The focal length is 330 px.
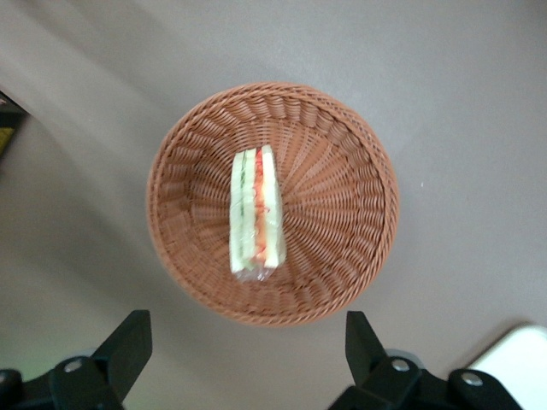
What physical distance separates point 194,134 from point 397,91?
0.245 meters

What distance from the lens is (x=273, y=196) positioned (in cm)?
35.3

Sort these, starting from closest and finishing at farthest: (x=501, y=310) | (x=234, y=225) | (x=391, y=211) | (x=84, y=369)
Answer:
(x=84, y=369) < (x=234, y=225) < (x=391, y=211) < (x=501, y=310)

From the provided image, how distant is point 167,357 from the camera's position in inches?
19.92

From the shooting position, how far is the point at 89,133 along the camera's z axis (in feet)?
1.400

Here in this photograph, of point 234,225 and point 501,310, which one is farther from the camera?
point 501,310

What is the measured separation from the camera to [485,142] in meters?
0.402

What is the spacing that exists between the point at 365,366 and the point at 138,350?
89 mm

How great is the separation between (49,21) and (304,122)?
0.328 m

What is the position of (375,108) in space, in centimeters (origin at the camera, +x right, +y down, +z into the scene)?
(12.0, -12.2, 39.9)

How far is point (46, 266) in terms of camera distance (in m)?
0.478

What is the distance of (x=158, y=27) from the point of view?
39.0cm

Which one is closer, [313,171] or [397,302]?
[313,171]

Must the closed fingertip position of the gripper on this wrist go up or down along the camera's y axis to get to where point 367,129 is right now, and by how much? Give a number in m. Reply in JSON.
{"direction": "up", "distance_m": 0.138}

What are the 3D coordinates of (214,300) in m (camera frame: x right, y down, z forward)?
(-0.079, 0.116, 0.423)

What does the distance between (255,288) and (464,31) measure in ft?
1.303

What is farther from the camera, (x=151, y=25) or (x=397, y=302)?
(x=397, y=302)

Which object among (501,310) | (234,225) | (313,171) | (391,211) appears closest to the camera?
(234,225)

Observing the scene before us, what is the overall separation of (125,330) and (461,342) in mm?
496

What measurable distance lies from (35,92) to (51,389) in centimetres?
45.0

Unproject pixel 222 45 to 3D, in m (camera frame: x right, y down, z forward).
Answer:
(-0.063, -0.194, 0.391)

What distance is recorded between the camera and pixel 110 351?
11.3cm

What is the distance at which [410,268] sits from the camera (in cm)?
44.9

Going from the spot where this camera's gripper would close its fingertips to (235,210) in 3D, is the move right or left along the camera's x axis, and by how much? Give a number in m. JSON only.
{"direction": "left", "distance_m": 0.031}

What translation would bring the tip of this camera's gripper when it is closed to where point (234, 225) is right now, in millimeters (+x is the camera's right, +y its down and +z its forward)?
(-30, -36, 180)

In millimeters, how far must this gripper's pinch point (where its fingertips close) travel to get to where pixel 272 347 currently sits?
361

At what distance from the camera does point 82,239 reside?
46.5 centimetres
